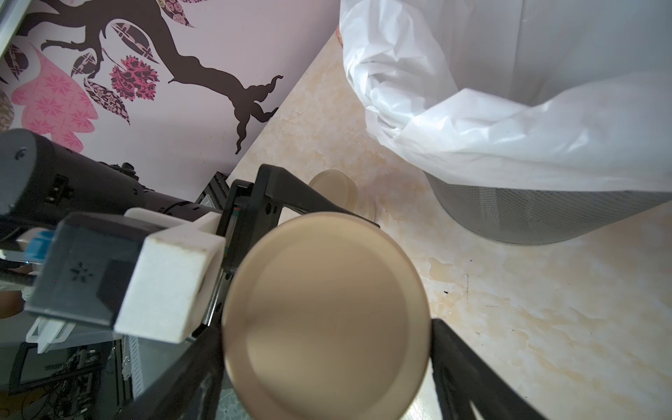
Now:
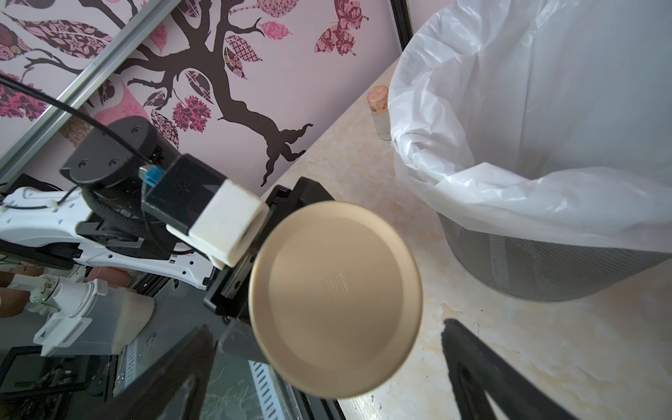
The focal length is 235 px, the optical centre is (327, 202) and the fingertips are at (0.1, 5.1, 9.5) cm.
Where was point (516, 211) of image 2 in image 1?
[510, 156]
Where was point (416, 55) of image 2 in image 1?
out of view
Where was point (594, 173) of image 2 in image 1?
[622, 83]
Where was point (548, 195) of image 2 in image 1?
[558, 128]
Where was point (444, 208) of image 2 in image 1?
[418, 160]
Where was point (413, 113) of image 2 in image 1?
[369, 31]
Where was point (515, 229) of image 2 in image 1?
[510, 180]
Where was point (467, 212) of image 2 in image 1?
[445, 163]
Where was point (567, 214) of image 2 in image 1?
[587, 154]
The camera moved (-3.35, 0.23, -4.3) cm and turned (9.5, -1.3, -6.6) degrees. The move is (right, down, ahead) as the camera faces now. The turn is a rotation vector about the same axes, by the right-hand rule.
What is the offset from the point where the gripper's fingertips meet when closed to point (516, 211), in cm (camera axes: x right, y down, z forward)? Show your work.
Match in image 1: (510, 156)
Lens distortion: small
Corrected for the turn = (510, 156) rotated by (-9.5, 1.3, 6.6) degrees = (518, 217)
Disparity in y = 217 - 211 = 6 px, too small to triangulate
Estimated depth ≈ 13.6 cm
Right of the camera = (x - centre x) * depth / focal length = (516 - 327) * 13.6 / 235 = 10.9 cm
Down from the camera = (y - centre y) * depth / focal length = (211 - 202) * 13.6 / 235 = 0.5 cm
From the fingertips = (right, down, depth) - fingertips = (10.9, 0.5, 13.6) - (0.1, 5.1, 9.5) = (10.8, -4.6, 4.1) cm
Between the fingers? no
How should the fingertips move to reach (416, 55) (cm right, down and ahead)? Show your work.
Match in image 1: out of view, so can't triangulate
Estimated depth ≈ 24.5 cm
Right of the camera ≈ 9.3 cm
Down from the camera ≈ -14.3 cm
From the fingertips = (right, down, depth) - fingertips = (9.3, -14.3, 24.5) - (0.1, 5.1, 9.5) = (9.2, -19.4, 15.0) cm
Between the fingers? no
